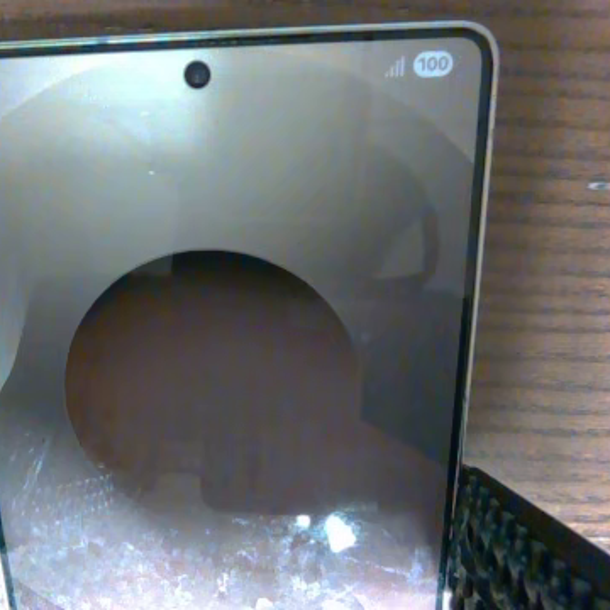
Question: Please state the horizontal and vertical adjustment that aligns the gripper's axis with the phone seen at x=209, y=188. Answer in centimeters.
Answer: 0.1 centimeters to the left / 5.2 centimeters up

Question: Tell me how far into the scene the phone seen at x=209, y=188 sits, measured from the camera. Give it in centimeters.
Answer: ~8.3 centimeters

